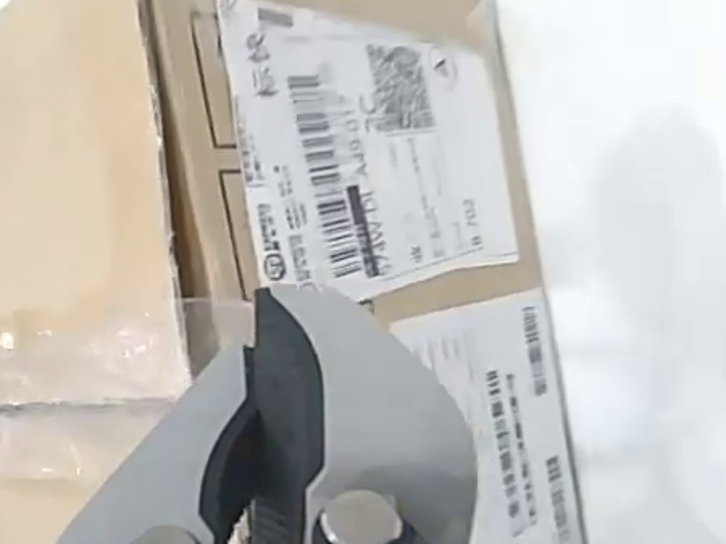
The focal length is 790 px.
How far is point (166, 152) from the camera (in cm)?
18.2
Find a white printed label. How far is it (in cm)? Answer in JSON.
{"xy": [492, 351], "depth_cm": 26.7}
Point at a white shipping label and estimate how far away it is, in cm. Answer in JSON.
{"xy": [370, 144], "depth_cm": 22.8}
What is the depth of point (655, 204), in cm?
26.7
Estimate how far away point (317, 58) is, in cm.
21.5
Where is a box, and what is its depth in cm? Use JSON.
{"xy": [205, 108], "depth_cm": 18.8}
